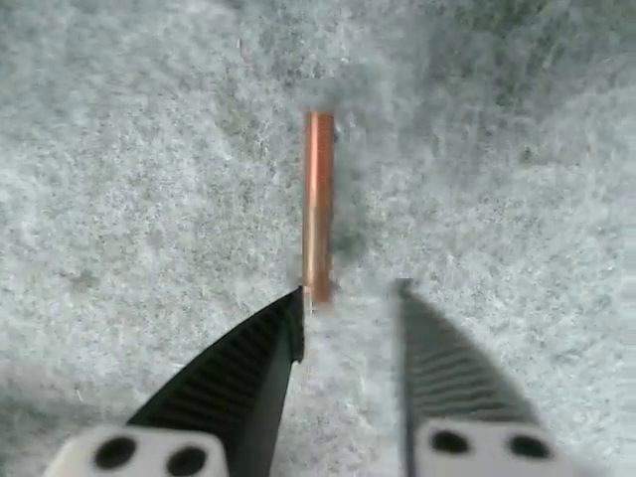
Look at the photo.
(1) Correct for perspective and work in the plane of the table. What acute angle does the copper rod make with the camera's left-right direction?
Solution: ~89 degrees
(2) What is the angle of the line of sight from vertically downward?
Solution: ~29 degrees
